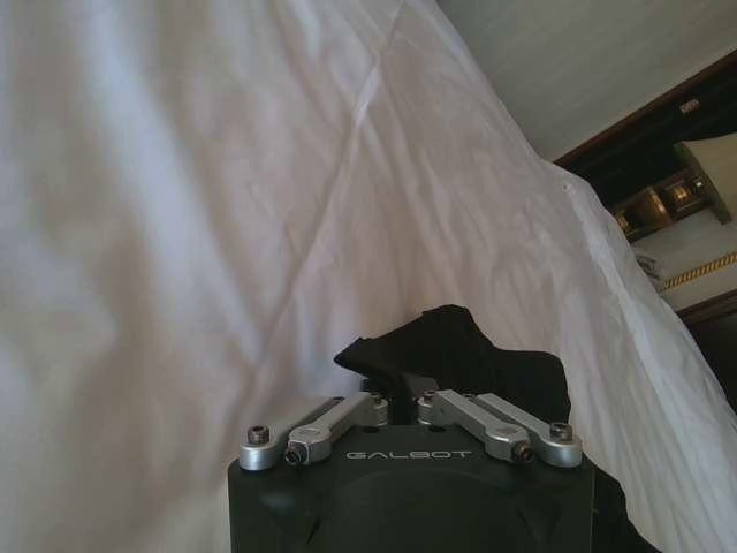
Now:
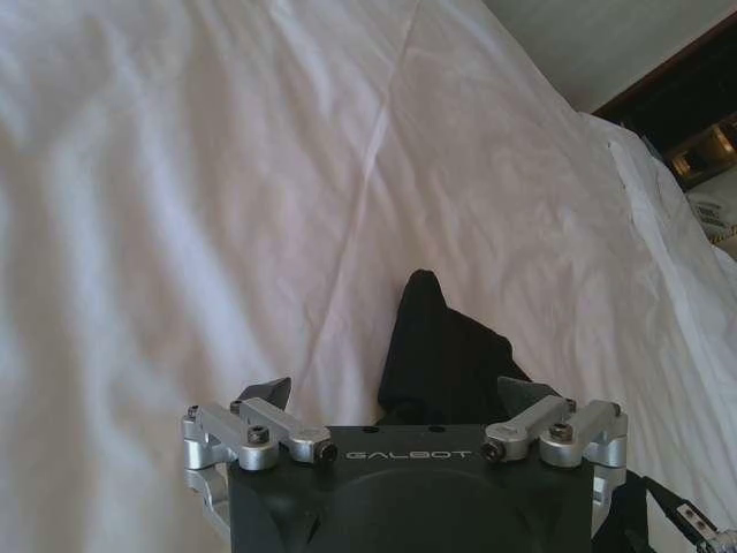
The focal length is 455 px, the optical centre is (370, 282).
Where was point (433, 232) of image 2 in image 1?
[425, 201]
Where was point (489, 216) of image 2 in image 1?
[476, 206]
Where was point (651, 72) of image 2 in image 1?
[591, 139]
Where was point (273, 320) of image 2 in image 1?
[244, 230]
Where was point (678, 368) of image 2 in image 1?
[645, 397]
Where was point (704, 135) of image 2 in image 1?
[640, 195]
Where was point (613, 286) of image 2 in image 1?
[587, 304]
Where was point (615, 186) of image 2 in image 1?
[574, 221]
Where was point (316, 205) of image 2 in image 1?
[302, 125]
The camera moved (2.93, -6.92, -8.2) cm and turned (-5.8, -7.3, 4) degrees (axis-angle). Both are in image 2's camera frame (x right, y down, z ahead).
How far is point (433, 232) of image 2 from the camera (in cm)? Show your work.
Same point in image 1: (425, 201)
Lens distortion: small
Without the rotation = (425, 201) rotated by (5.8, 7.3, -4) degrees = (479, 144)
Disparity in y = 144 - 232 = -88 px
Pixels from centre = 144 - 282 = -138 px
Depth = (focal length × move down - pixels from centre × move ahead) / disparity = (455 × (-6.92) - (-138) × (-8.2)) / (-88) = (-3148.6 - 1131.6) / (-88) = -4280.2 / (-88) = 48.6 cm
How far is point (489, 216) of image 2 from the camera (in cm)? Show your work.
Same point in image 1: (476, 206)
Lens distortion: small
Without the rotation = (476, 206) rotated by (5.8, 7.3, -4) degrees = (535, 144)
Disparity in y = 144 - 216 = -72 px
Pixels from centre = 144 - 282 = -138 px
Depth = (focal length × move down - pixels from centre × move ahead) / disparity = (455 × (-6.92) - (-138) × (-8.2)) / (-72) = (-3148.6 - 1131.6) / (-72) = -4280.2 / (-72) = 59.4 cm
